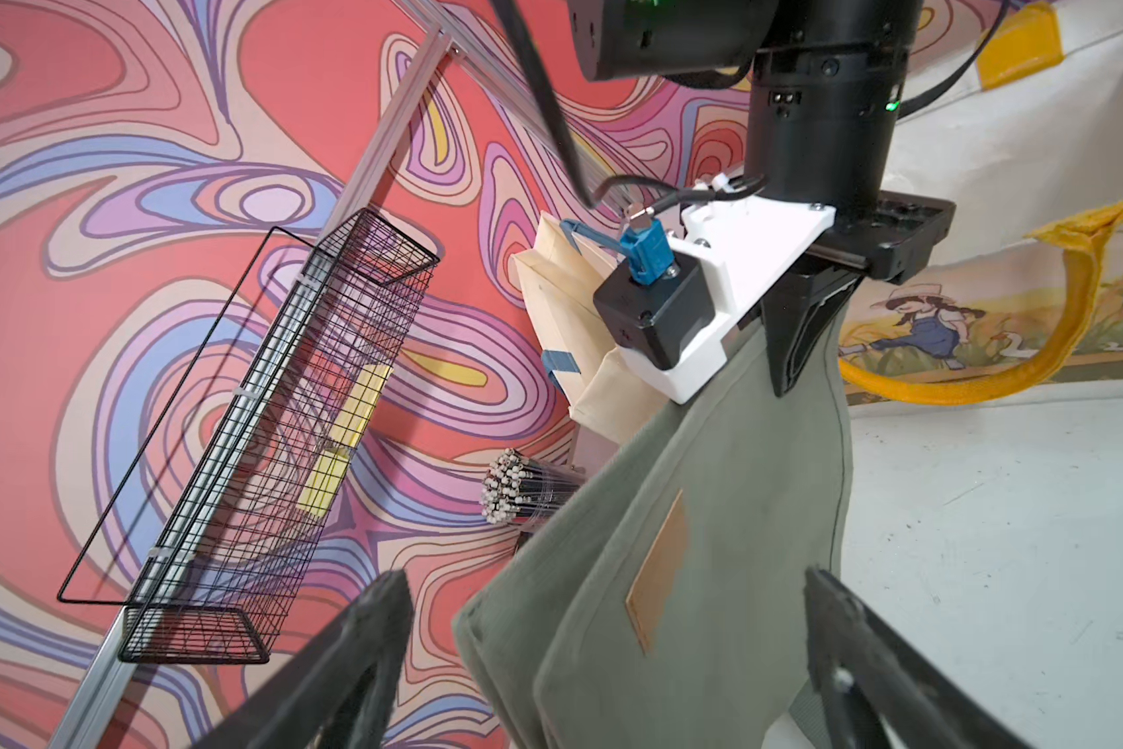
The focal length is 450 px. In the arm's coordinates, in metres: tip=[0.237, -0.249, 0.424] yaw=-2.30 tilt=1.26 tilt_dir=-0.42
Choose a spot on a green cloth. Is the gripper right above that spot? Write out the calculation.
Green cloth: at (750, 452)
Where the gripper would land: (976, 681)
Gap right in the picture ~ -0.009 m
Gap up in the picture ~ 0.075 m
Picture right, in the arm's axes = (cos(yaw), sin(yaw)) = (cos(-2.30), sin(-2.30)) = (-0.666, -0.746)
Picture up, in the arm's axes = (-sin(yaw), cos(yaw)) = (0.746, -0.666)
Move = gap right * picture right + gap up * picture up = -0.009 * (-0.666, -0.746) + 0.075 * (0.746, -0.666) = (0.062, -0.043) m
Goal = tip + move = (0.237, -0.249) + (0.062, -0.043) = (0.299, -0.292) m
Distance to move = sqrt(0.062**2 + (-0.043)**2) = 0.075 m
Lined up (within 0.02 m)? 0.075 >= 0.02, so no
